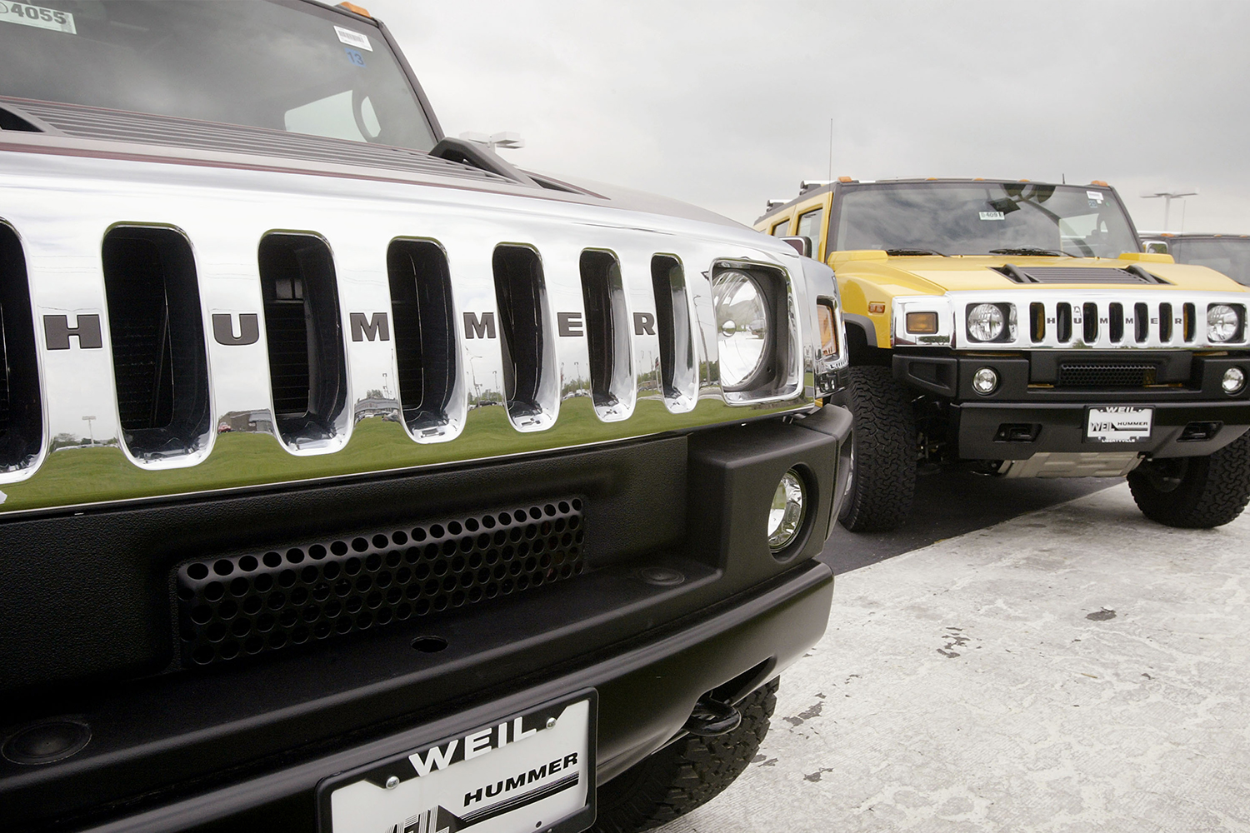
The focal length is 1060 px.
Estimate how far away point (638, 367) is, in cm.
189.0
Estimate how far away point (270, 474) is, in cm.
156.7
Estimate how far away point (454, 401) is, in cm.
170.5
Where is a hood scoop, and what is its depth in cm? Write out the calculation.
Pixel: (1077, 275)
Opposite edges: (992, 267), (1167, 281)
Span in pixels = sqrt((1167 - 992)^2 + (281 - 267)^2) = 176 px
True span: about 73.5 cm
Distance from the camera = focal length * true span / span in pixels = 1060 * 73.5 / 176 = 442.7 cm
